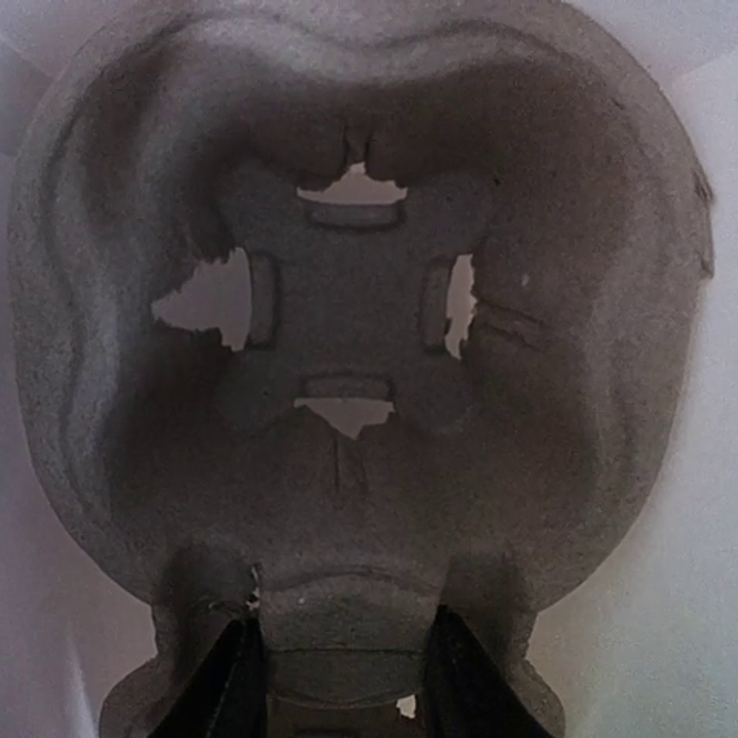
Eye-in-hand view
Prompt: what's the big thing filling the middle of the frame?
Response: grey moulded pulp cup carrier

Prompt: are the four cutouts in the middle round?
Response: no, they're irregular with torn edges

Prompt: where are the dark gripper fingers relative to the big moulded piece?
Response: They're at its lower edge, at the bottom of the view.

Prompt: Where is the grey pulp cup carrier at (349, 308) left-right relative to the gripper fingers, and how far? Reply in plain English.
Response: The lateral move that lines the hand up with the grey pulp cup carrier at (349, 308) is 0.2 cm right.

